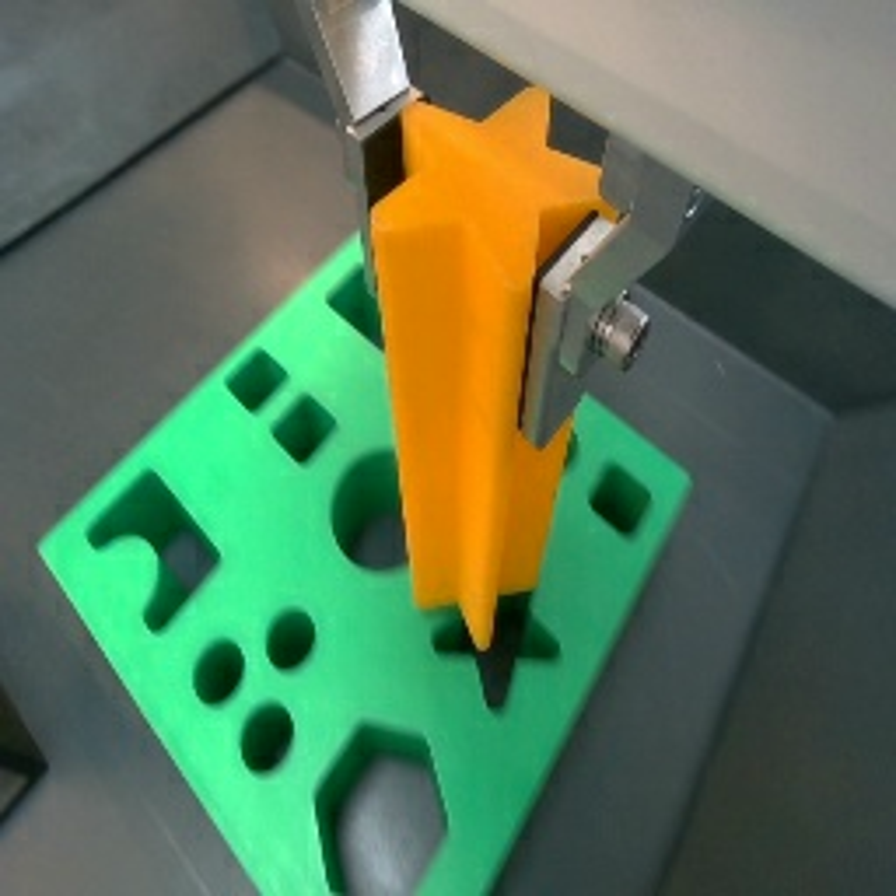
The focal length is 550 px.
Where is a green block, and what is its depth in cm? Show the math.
Pixel: (320, 638)
Opposite edges: (138, 451), (565, 738)
Apparent size = √((565 − 138)² + (738 − 451)²) = 514 px
Real size ≈ 23.2 cm
Distance = focal length × real size / apparent size = 550 × 23.2 / 514 = 24.8 cm
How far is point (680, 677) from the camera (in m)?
0.28
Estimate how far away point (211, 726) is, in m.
0.22
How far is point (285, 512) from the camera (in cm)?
26.6
